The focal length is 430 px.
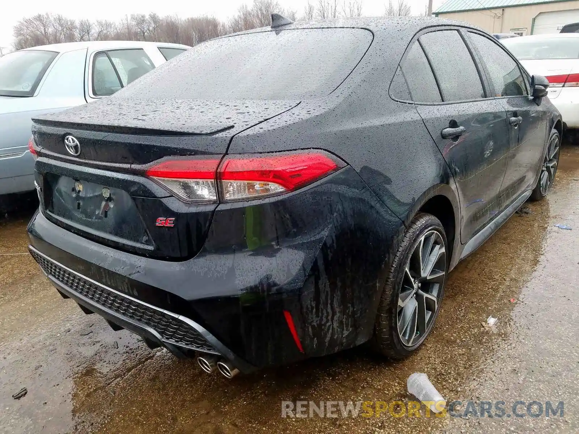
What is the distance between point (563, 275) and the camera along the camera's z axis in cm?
287

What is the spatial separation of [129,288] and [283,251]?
23.7 inches

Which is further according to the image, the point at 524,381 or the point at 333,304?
the point at 524,381

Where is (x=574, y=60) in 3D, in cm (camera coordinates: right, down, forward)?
(381, -209, 568)

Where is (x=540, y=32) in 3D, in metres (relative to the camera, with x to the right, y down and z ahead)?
(17.06, -12.57, 28.89)

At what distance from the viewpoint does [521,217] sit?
13.0 ft

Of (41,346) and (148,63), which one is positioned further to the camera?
(148,63)

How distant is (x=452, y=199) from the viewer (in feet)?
7.05

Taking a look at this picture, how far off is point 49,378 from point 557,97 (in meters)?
6.45

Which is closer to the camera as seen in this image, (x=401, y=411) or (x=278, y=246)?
(x=278, y=246)

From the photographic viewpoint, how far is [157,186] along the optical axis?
145 cm

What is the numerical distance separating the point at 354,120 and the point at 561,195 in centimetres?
398

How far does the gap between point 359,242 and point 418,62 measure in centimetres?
106

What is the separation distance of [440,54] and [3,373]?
2.85 metres

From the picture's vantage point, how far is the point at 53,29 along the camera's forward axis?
77.9 m

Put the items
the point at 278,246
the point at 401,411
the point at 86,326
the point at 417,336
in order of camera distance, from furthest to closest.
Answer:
the point at 86,326 > the point at 417,336 > the point at 401,411 > the point at 278,246

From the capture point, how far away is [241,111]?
5.32 ft

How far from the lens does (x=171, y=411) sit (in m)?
1.88

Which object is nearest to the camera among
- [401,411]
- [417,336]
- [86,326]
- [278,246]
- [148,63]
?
[278,246]

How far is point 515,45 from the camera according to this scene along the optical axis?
6.69 m

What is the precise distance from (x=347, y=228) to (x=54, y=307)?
2.22 metres

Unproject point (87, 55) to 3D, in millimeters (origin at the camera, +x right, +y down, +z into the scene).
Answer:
(-2013, -1603, 4230)

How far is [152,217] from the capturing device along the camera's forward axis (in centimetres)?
149
